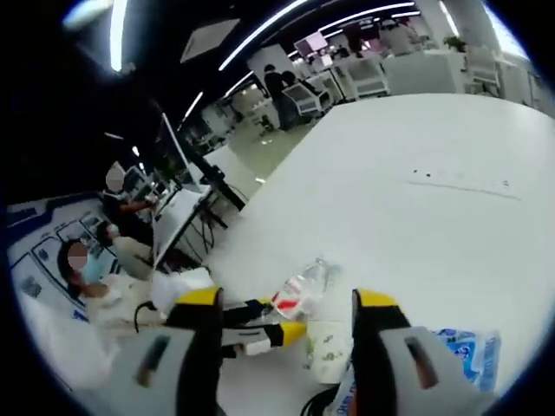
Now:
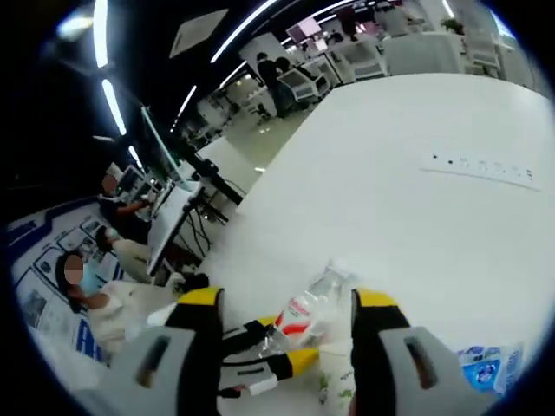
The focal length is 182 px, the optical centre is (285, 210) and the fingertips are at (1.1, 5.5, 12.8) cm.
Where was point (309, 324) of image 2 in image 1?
[299, 300]
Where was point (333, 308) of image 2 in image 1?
[320, 286]
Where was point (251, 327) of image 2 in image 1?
[250, 303]
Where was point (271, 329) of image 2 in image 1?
[268, 307]
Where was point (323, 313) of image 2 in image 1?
[312, 292]
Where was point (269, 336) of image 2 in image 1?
[265, 313]
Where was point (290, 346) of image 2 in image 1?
[282, 319]
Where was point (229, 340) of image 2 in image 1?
[230, 311]
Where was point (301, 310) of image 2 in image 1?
[293, 289]
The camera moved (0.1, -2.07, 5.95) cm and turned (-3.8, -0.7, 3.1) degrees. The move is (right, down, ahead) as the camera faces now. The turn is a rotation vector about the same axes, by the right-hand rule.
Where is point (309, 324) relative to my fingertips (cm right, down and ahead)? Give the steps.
Same point in image 1: (299, 300)
Lens distortion: too large to triangulate
Depth ~ 16.9 cm
Right of the camera ~ 2.6 cm
Down from the camera ~ 12.4 cm
From the fingertips = (right, down, depth) - fingertips = (2.6, 12.4, 16.9) - (1.1, 5.5, 12.8) = (1.5, 6.9, 4.1) cm
Between the fingers? no
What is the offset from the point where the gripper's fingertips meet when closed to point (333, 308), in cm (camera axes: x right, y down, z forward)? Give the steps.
Same point in image 1: (320, 286)
Lens distortion: too large to triangulate
Depth ~ 18.1 cm
Right of the camera ~ 5.5 cm
Down from the camera ~ 11.1 cm
From the fingertips = (right, down, depth) - fingertips = (5.5, 11.1, 18.1) - (1.1, 5.5, 12.8) = (4.4, 5.6, 5.3) cm
Between the fingers? no
